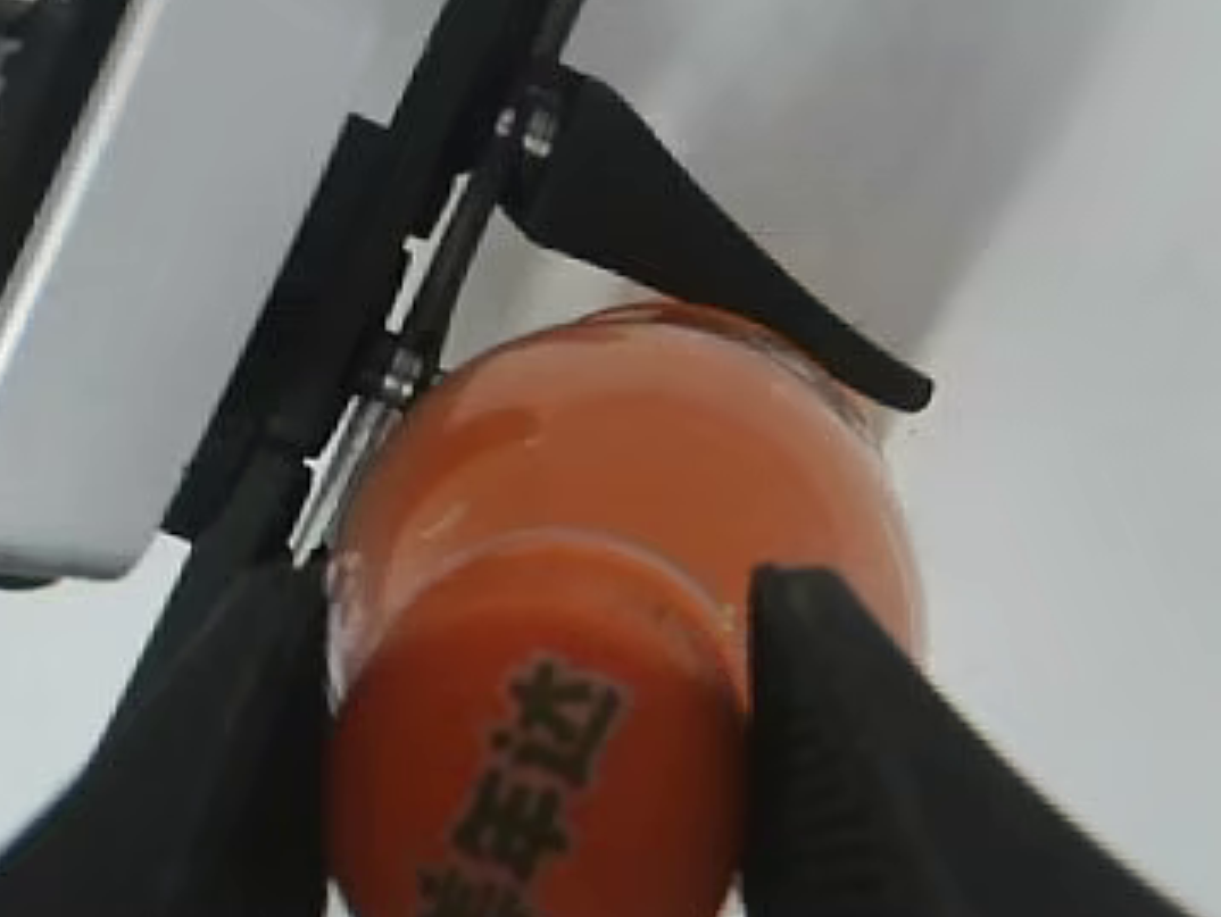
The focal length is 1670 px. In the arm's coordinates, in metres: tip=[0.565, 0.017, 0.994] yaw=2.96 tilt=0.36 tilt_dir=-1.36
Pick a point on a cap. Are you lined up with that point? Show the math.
Cap: at (530, 806)
Where the gripper would land: (544, 703)
Offset right in the picture ≈ 0.001 m
Offset up in the picture ≈ -0.004 m
Picture right, in the arm's axes = (cos(yaw), sin(yaw)) = (cos(2.96), sin(2.96)) = (-0.984, 0.181)
Picture up, in the arm's axes = (-sin(yaw), cos(yaw)) = (-0.181, -0.984)
Move = offset right × picture right + offset up × picture up = 0.001 × (-0.984, 0.181) + (-0.004) × (-0.181, -0.984) = (0.000, 0.004) m
Target = tip + move = (0.565, 0.017) + (0.000, 0.004) = (0.565, 0.021) m
Distance to move = √(0.000² + 0.004²) = 0.004 m
Lined up (within 0.02 m)? 0.004 < 0.02, so yes
